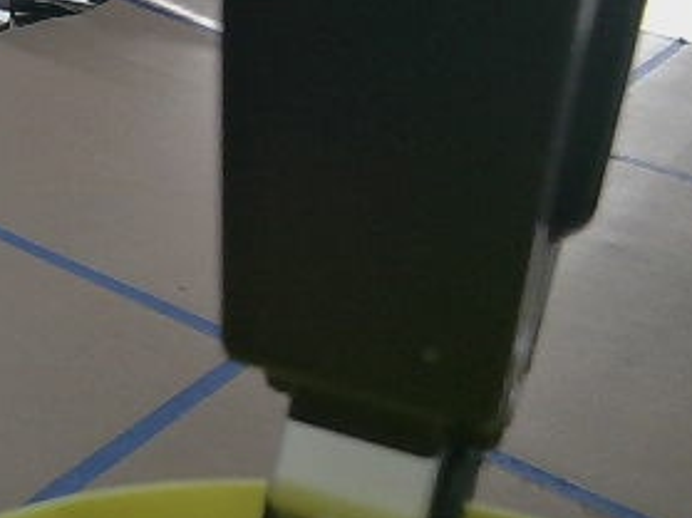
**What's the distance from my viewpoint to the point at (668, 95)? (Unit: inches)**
39.0 in

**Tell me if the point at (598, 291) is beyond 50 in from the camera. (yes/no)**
no

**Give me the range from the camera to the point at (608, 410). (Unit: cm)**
52.7 cm

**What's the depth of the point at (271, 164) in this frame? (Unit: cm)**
11.5 cm

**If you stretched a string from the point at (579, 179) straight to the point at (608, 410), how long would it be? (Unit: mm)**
420 mm

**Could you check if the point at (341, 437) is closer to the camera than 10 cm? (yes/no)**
no

